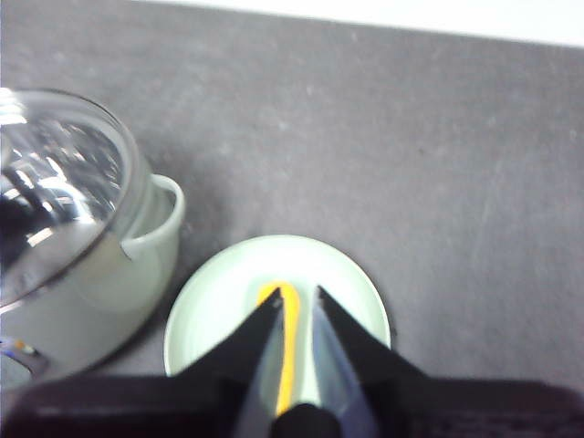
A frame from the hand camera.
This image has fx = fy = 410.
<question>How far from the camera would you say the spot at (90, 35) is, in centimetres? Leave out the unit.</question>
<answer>70.8</answer>
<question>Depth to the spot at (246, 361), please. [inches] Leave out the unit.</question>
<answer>3.3</answer>
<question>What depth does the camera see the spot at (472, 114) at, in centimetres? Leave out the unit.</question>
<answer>56.3</answer>
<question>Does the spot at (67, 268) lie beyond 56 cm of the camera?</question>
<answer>No</answer>
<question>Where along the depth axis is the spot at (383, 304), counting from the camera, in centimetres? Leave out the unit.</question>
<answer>40.6</answer>
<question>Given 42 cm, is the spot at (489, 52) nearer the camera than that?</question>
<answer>No</answer>
